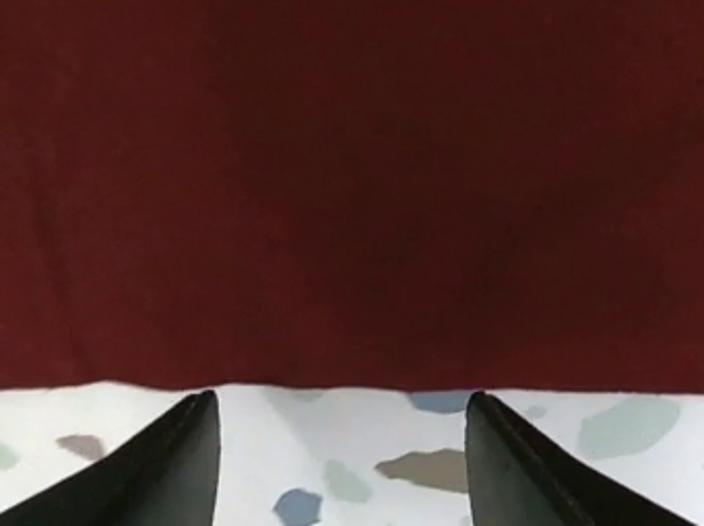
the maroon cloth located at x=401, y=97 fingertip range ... 2.3 in
